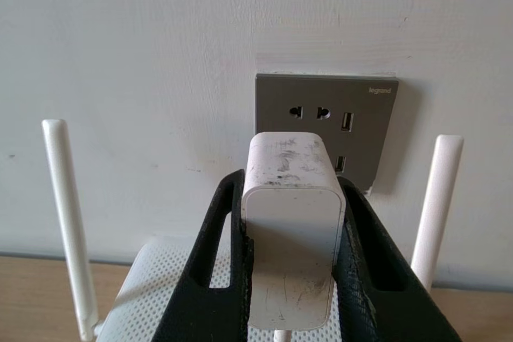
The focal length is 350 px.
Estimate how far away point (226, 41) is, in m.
0.221
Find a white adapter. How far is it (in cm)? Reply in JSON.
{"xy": [293, 198], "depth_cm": 9.5}
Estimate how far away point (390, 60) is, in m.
0.217
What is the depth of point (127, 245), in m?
0.331
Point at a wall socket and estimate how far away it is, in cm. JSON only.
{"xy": [336, 107], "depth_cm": 22.9}
